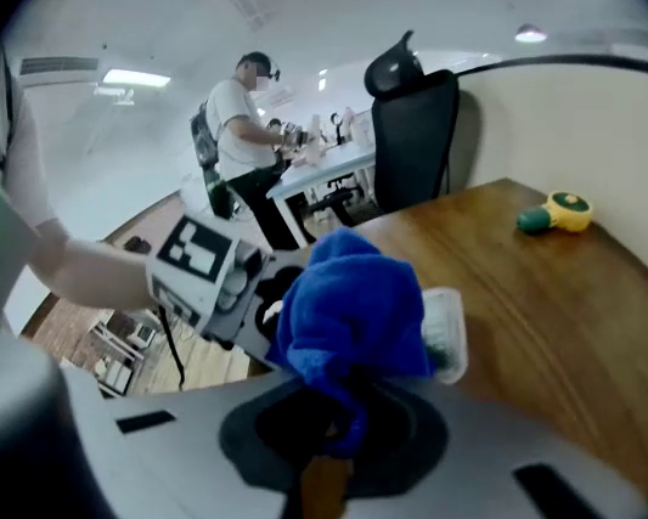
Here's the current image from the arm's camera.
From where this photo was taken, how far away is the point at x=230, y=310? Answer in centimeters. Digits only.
15.9
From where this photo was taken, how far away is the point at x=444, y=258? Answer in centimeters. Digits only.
22.6
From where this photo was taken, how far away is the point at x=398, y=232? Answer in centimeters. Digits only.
31.3
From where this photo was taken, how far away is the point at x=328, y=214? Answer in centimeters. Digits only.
247.2
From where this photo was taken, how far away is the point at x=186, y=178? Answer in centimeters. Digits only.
348.3
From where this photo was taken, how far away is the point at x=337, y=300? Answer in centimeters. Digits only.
9.7
